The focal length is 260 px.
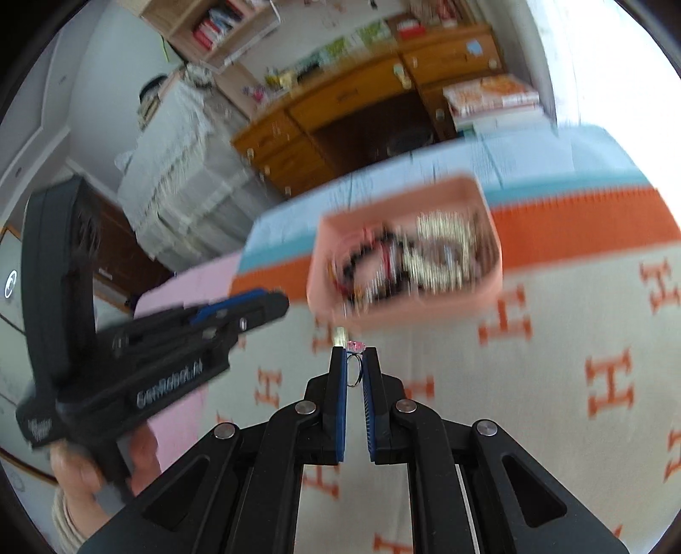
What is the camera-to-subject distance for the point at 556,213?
0.19 metres

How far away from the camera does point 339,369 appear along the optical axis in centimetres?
9.9

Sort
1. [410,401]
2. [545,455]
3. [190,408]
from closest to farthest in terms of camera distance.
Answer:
[410,401]
[545,455]
[190,408]

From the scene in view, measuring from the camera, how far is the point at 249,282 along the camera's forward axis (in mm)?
407

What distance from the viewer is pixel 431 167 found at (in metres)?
0.31

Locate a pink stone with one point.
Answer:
(355, 345)

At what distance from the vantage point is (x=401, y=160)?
0.35 meters

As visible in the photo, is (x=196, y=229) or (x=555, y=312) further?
(x=196, y=229)

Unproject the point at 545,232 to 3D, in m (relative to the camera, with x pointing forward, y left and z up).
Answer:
(0.190, -0.180, 0.056)

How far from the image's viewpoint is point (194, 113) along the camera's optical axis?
2.941 ft

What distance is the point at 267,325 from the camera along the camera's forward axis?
0.33 m

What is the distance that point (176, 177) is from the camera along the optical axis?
1.14 meters

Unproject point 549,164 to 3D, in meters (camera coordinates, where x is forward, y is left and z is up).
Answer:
(0.211, -0.229, 0.150)

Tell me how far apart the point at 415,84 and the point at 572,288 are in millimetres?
892

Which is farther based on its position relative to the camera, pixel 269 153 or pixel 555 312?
pixel 269 153

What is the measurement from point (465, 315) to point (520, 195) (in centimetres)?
15.0

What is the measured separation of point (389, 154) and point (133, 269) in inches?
121.67

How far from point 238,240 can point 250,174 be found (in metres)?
0.48
